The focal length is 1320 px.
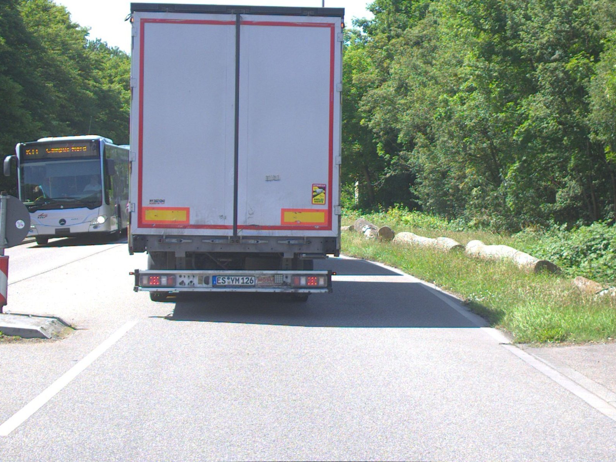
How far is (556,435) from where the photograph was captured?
28.3 feet

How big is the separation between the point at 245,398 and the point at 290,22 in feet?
21.5

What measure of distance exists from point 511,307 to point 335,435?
821 cm

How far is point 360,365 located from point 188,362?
157 cm

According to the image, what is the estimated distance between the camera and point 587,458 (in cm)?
789

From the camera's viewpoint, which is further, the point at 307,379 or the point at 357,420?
the point at 307,379

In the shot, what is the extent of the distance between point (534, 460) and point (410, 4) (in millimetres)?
64654

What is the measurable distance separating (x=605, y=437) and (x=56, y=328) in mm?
6965

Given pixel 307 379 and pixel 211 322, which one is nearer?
pixel 307 379

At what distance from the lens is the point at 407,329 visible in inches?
602

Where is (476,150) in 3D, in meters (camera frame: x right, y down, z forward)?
(5.66, -2.69, 44.37)

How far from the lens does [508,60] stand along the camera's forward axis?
39.5 metres

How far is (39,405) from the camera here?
9545mm

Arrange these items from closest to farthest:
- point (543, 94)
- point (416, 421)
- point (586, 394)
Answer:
1. point (416, 421)
2. point (586, 394)
3. point (543, 94)

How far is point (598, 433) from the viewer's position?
873 cm

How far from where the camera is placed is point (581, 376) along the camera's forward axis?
37.6ft

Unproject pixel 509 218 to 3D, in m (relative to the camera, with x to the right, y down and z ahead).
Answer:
(6.64, -0.43, 43.39)

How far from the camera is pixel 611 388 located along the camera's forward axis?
1062cm

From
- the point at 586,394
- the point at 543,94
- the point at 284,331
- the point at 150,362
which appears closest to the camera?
the point at 586,394

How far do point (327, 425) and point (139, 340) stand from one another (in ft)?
16.8

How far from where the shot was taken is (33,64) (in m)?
73.3

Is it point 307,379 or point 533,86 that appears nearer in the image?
point 307,379

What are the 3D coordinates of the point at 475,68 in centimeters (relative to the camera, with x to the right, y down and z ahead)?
(483, -465, 3802)
